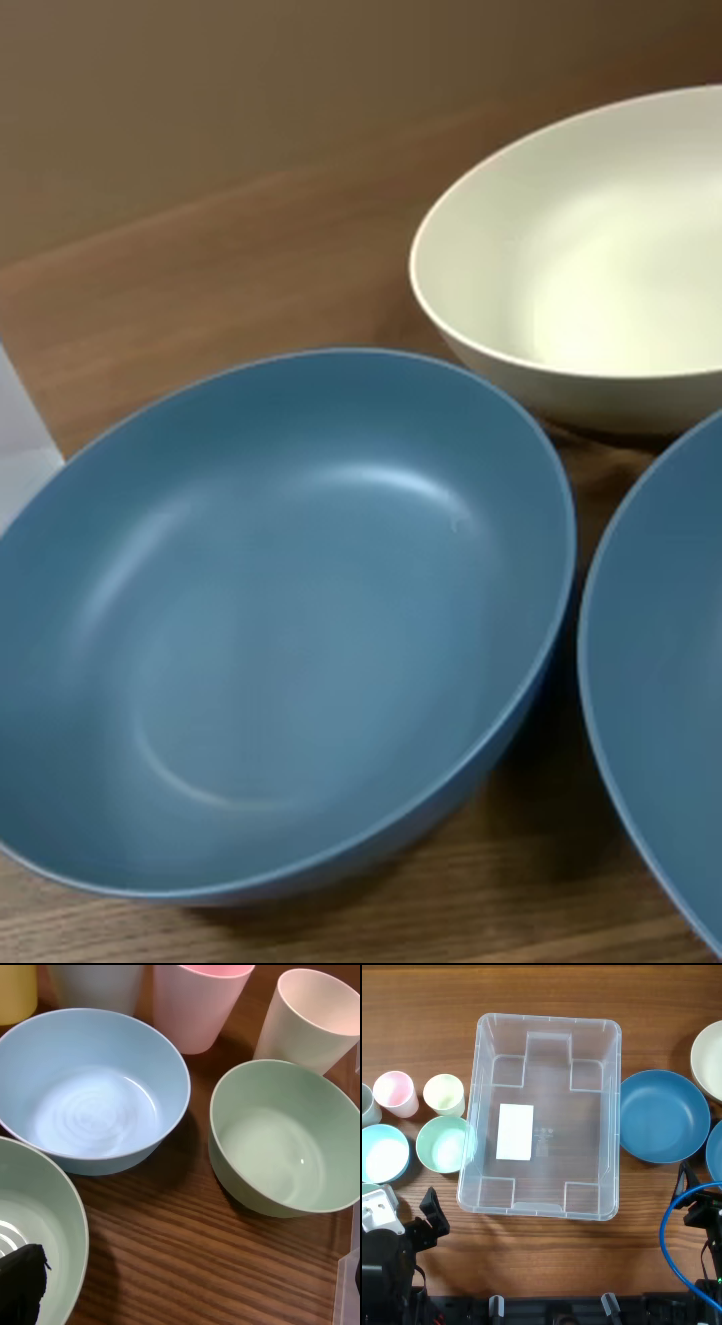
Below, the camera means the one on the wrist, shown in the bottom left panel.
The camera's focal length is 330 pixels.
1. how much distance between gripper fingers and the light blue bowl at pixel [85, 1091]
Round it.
7in
